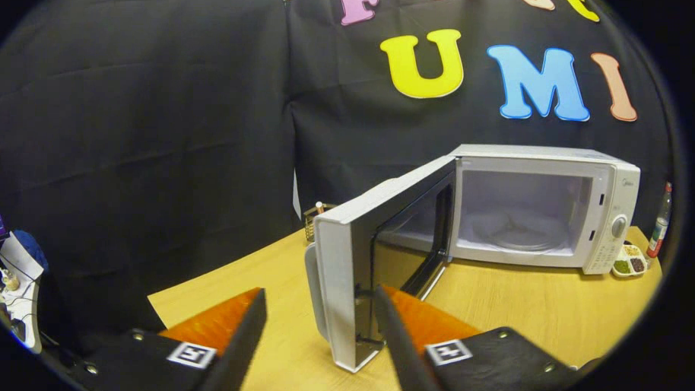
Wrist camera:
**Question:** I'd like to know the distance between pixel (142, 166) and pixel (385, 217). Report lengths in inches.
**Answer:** 30.1

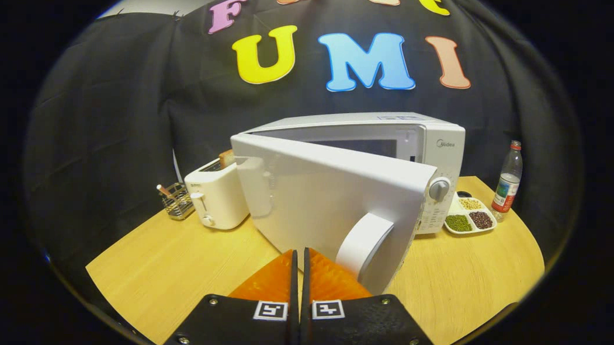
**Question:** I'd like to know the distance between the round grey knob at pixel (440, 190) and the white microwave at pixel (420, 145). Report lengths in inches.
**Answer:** 3.5

